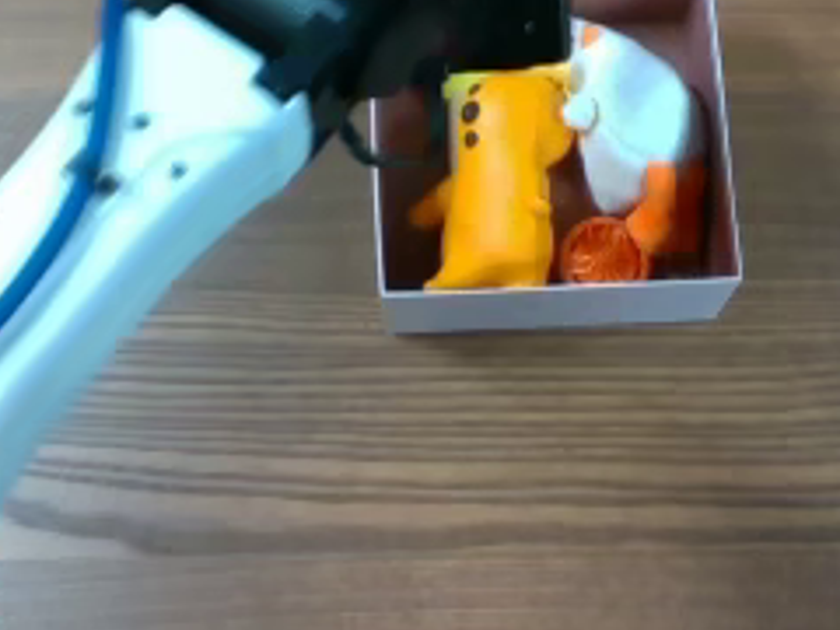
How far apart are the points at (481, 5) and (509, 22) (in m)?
0.033
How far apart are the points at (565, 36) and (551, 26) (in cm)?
0.7
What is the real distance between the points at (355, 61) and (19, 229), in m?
0.113
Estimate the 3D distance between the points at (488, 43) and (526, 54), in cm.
1.7
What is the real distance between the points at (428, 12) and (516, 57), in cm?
13.5
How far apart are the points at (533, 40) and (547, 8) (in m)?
0.014
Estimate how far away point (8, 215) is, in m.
0.446
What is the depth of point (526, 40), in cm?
64.5
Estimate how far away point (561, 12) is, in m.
0.639
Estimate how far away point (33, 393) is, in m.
0.437
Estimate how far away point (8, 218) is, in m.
0.445
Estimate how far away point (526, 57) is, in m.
0.646
